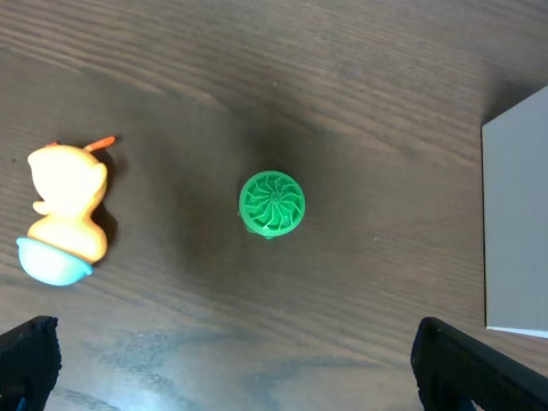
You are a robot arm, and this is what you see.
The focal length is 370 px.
<question>Can you say whether the yellow duck toy located at 62,247 must move left to come in line with the gripper, which is not moving?</question>
<answer>nope</answer>
<question>With the green round toy located at 272,195 as reference, answer right or left: where is the yellow duck toy located at 62,247 in the image?</question>
<answer>left</answer>
